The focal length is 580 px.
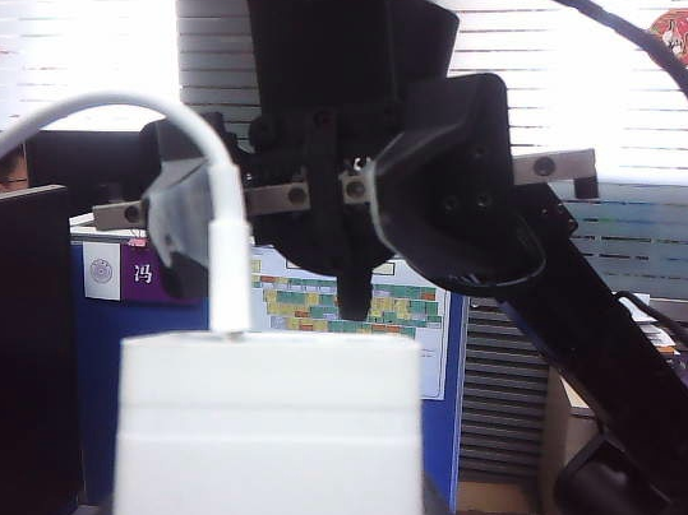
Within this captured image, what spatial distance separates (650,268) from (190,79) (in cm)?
134.6

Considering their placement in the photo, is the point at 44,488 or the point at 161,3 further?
the point at 161,3

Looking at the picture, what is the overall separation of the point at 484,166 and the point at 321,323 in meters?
0.651

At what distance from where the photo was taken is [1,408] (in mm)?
544

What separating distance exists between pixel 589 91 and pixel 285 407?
1.526 meters

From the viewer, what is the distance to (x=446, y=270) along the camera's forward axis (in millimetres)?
174

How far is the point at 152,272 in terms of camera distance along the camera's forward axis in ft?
2.754

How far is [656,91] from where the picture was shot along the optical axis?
4.566 feet

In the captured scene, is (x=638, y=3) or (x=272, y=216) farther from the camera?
(x=638, y=3)

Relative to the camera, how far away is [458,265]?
176mm

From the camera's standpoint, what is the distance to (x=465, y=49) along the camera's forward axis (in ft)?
4.734

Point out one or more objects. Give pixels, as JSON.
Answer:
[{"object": "Type-C charging cable", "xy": [230, 274]}]

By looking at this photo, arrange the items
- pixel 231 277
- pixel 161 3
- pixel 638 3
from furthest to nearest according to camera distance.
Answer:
pixel 161 3 → pixel 638 3 → pixel 231 277

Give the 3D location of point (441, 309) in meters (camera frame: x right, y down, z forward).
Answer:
(0.132, 0.070, 0.793)

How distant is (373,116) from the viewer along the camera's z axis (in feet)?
0.707

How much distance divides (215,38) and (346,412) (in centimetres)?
173.3

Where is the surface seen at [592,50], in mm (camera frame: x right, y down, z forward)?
(597, -499, 1401)

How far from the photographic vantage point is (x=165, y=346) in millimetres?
86
